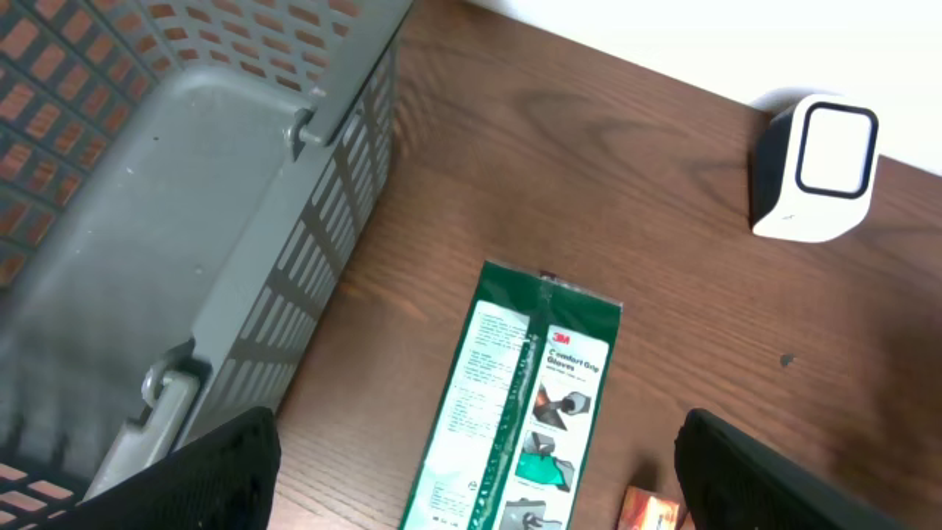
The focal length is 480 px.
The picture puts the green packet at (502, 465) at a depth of 40 cm.
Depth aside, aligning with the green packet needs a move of 2 cm right and 26 cm down.
